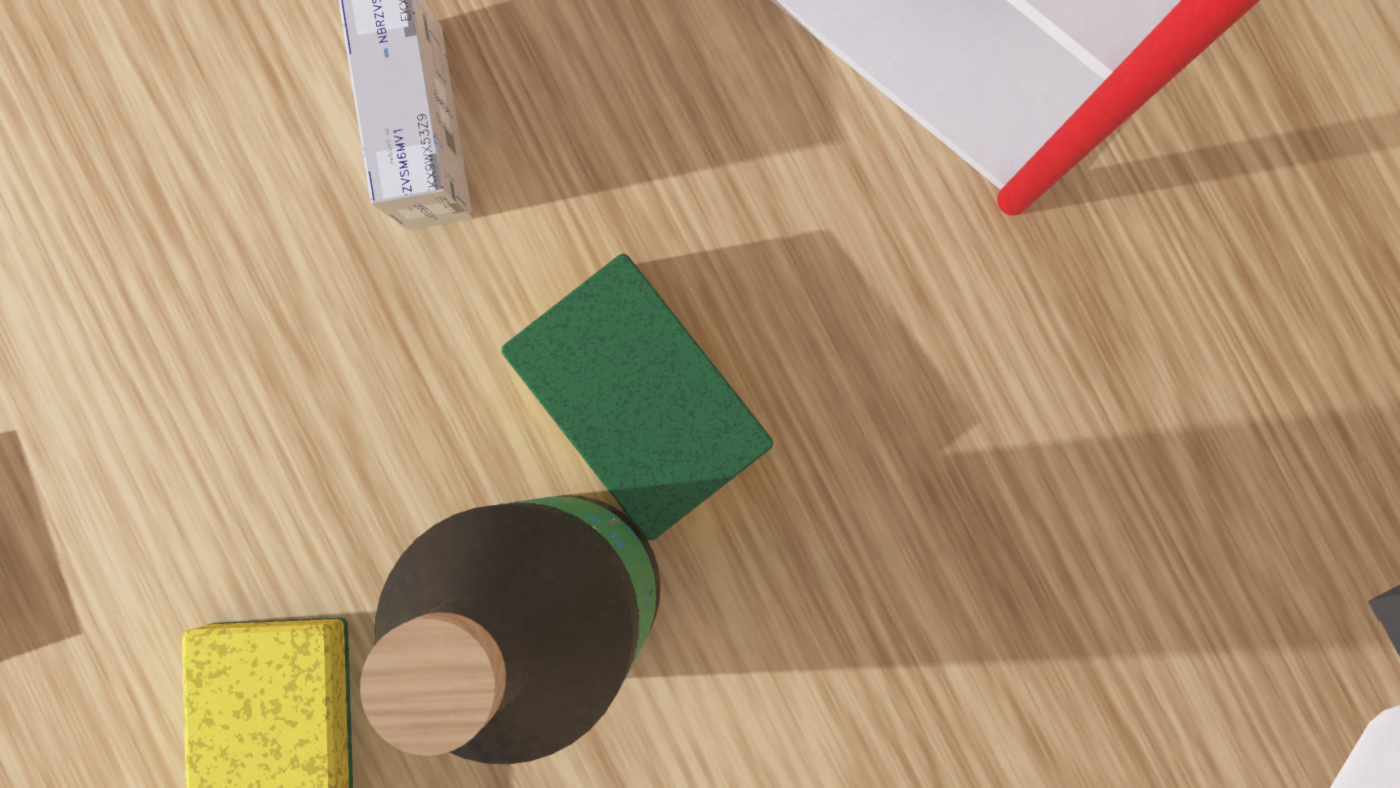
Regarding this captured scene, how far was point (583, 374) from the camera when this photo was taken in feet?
2.039

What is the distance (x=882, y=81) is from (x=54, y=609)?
0.404 meters

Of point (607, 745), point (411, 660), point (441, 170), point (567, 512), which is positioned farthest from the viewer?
point (607, 745)

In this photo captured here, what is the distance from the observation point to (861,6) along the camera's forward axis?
653mm

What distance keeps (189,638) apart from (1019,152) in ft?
1.259

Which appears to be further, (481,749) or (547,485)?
(547,485)

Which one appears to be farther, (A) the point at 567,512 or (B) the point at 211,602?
(B) the point at 211,602

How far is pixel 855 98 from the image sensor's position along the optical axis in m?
0.661

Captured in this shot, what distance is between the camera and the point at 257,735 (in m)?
0.621

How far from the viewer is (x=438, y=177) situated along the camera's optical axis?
0.595m

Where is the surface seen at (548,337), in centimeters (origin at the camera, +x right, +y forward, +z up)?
(-5.9, 62.2, 2.2)

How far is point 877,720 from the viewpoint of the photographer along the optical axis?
0.648 m

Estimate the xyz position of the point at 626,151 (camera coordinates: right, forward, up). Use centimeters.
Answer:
(-3.1, 66.2, 10.1)

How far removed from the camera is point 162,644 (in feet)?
2.152

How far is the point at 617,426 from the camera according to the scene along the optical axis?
0.620 m

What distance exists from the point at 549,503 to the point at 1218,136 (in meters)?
0.328

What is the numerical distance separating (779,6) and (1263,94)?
0.666ft

